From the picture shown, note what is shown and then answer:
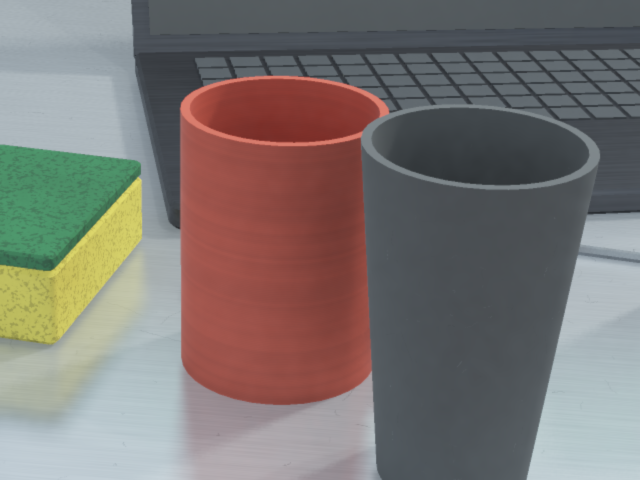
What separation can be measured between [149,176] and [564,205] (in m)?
0.315

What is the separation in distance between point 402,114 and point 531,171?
0.044m

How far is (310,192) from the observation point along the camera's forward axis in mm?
470

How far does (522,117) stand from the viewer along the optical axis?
45.0 cm

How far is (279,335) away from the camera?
490 mm

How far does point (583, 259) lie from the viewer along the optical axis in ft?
2.026

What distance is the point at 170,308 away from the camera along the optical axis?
563mm

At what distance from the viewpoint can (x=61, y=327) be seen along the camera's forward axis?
1.752 feet

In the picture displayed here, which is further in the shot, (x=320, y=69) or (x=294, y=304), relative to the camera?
(x=320, y=69)

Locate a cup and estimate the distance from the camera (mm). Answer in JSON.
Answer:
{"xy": [468, 281], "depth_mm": 408}

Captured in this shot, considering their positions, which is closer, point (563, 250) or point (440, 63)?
point (563, 250)

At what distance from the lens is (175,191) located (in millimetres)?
637

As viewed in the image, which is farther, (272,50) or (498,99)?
(272,50)

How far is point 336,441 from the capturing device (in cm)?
48.2

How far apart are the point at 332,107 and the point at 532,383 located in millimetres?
138

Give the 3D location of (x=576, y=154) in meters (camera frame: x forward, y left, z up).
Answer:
(0.434, -0.075, 0.025)

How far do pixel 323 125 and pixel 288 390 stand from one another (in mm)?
97

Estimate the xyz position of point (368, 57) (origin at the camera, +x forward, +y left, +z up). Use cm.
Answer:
(81.8, -2.7, 10.1)
